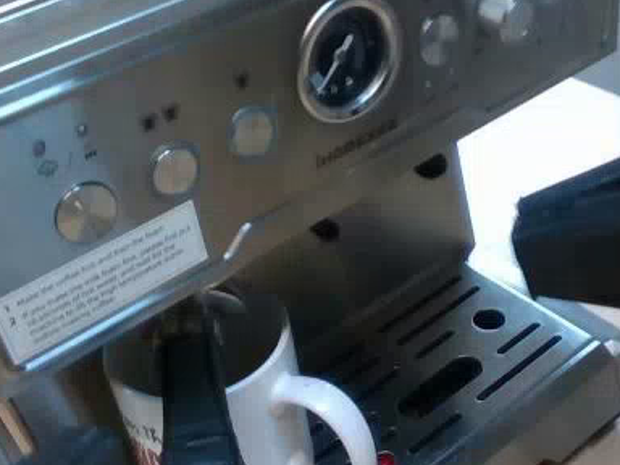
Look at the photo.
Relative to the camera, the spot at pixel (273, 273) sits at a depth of 20.0 inches.
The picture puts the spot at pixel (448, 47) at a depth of 14.3 inches.
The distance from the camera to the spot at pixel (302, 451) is 17.6 inches.
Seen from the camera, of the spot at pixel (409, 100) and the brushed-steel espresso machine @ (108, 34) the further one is the spot at pixel (409, 100).
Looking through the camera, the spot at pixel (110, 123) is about 11.3 inches away.
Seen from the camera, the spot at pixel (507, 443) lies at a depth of 19.0 inches.
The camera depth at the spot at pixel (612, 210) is 8.3 inches.
